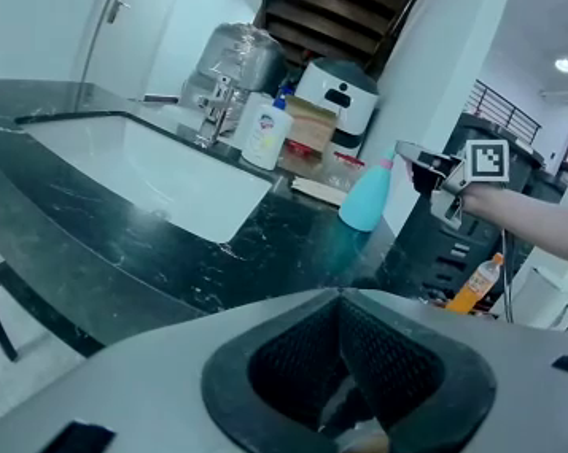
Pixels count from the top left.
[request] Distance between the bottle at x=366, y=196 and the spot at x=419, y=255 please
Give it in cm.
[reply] I'd say 81.7 cm.
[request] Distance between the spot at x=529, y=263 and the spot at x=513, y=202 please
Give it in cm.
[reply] I'd say 105.4 cm.
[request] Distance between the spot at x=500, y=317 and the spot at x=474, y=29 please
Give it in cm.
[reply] I'd say 102.4 cm.
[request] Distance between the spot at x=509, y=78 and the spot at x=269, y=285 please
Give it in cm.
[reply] I'd say 873.7 cm.
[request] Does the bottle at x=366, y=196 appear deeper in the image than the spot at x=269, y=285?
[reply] Yep
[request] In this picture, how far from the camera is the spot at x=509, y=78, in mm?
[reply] 4194 mm or so.
